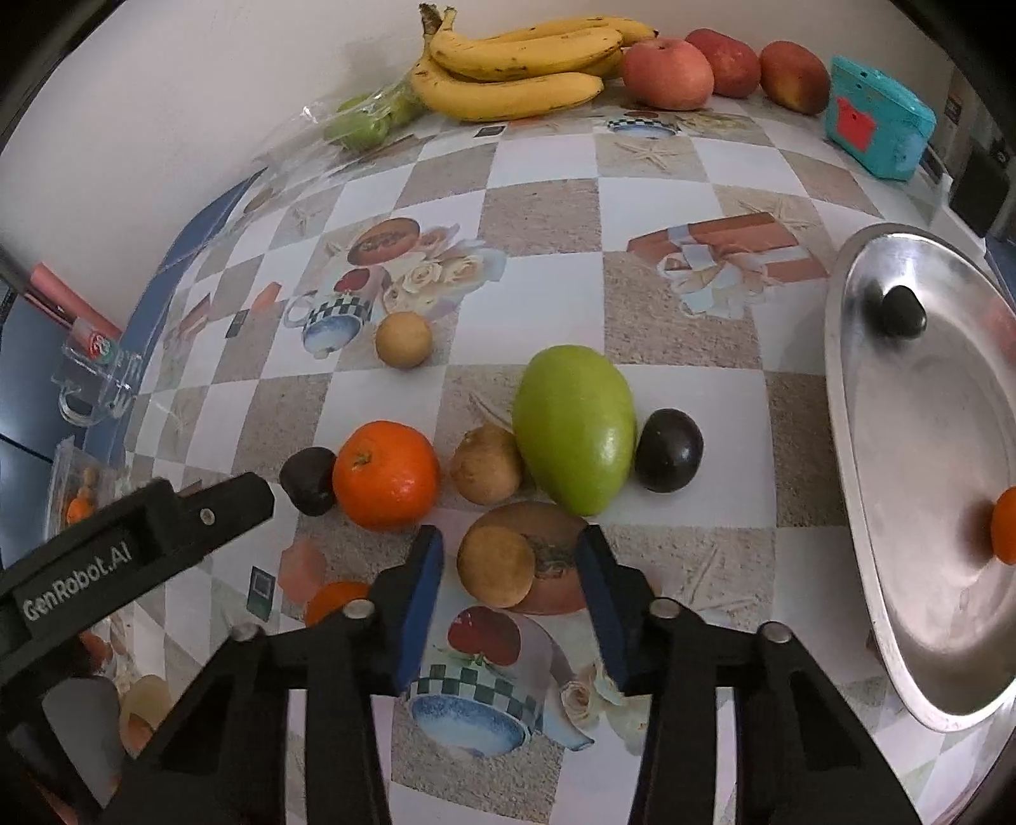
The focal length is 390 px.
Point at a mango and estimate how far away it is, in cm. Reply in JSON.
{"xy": [575, 429], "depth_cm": 11.1}
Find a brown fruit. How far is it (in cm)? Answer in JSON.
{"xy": [496, 565], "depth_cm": 11.6}
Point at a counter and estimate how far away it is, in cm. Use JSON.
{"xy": [547, 216], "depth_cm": 18.3}
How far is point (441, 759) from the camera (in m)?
0.11
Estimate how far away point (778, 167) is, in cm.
15.9
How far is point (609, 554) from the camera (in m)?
0.10
